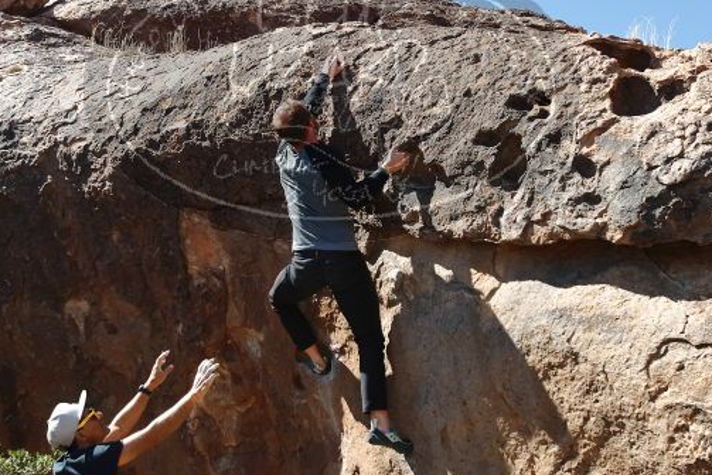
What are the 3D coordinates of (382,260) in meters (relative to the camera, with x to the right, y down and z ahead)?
(0.13, 0.12, 5.91)

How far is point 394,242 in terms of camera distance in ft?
19.3

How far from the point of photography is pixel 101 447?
4.66 metres

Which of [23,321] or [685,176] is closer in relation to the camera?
[685,176]

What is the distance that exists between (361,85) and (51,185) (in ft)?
6.91

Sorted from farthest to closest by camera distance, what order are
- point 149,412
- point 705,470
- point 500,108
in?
point 149,412, point 500,108, point 705,470

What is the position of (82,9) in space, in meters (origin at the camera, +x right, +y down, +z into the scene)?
(-2.29, -1.92, 9.98)

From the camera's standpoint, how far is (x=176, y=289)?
22.3 ft

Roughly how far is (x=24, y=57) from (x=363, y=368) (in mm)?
3976

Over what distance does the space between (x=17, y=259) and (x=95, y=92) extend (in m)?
1.12

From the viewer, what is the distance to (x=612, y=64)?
5.40 m

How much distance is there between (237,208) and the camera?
21.3 ft

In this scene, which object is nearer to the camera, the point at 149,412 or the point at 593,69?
the point at 593,69

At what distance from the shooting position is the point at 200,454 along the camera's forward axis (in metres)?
6.80

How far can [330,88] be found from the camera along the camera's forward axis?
20.0 ft

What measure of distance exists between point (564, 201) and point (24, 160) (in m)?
3.48

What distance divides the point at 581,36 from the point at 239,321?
2.41 m

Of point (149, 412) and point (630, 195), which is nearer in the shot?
point (630, 195)

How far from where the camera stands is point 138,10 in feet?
32.3

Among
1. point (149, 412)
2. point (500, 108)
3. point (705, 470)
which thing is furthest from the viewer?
point (149, 412)

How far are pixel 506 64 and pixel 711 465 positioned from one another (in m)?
2.12

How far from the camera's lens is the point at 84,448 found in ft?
15.6

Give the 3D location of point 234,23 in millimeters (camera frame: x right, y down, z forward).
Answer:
(-981, -1728, 9604)
